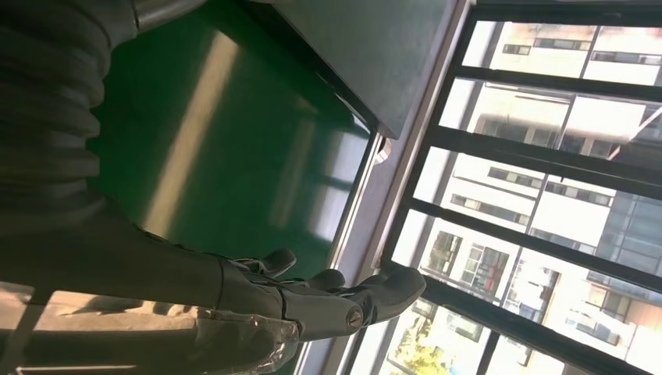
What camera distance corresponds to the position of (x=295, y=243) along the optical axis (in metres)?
0.569

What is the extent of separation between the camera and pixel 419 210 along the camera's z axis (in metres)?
2.602

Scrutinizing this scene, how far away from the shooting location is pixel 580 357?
1984mm

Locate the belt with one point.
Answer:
(235, 156)
